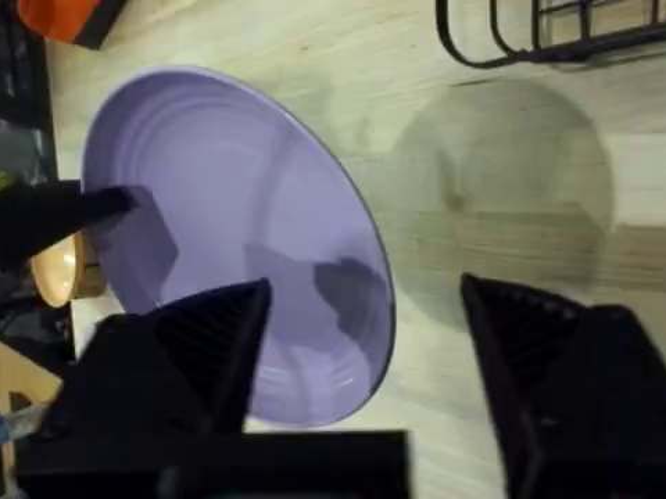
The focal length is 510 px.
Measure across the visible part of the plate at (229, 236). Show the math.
Real size ≈ 16.8 cm
Edge pixels: (95, 115), (388, 365)
Size in pixels = √((388 − 95)² + (365 − 115)²) = 385 px
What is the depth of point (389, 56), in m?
0.403
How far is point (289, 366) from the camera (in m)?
0.252
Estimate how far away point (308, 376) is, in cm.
24.4
